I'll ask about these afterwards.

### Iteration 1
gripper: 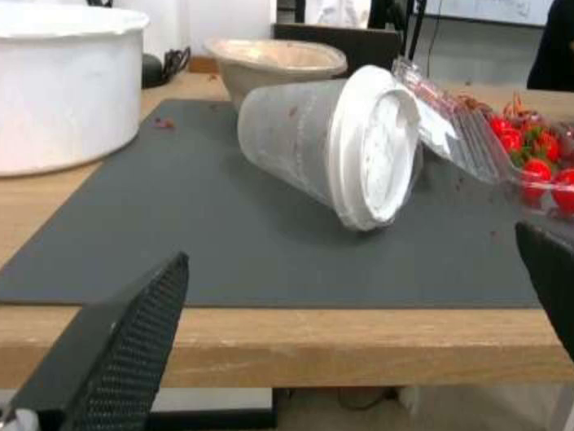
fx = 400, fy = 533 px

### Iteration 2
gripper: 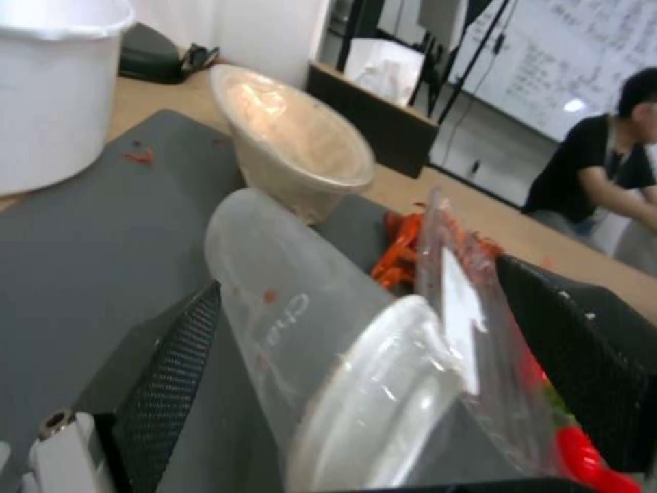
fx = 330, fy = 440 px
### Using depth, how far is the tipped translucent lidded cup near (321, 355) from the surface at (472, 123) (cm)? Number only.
288.3

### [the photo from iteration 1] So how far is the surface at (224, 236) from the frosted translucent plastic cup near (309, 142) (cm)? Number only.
8.3

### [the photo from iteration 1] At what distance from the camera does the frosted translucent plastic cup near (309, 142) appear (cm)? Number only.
27.3

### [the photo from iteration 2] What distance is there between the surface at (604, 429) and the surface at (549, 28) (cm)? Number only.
281.8

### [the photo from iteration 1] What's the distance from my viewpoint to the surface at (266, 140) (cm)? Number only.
32.3

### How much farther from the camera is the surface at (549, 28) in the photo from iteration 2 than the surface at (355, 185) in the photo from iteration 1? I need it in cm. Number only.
196.3

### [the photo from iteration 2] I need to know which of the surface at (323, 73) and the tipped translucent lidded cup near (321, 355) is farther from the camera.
surface at (323, 73)

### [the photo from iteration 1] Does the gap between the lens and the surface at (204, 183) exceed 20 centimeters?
yes

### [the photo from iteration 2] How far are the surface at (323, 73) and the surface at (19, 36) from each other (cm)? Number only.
39.9

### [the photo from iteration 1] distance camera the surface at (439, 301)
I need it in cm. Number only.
24.0

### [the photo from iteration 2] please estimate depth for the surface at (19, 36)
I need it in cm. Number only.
19.0

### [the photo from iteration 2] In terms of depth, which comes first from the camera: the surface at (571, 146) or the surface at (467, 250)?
surface at (467, 250)

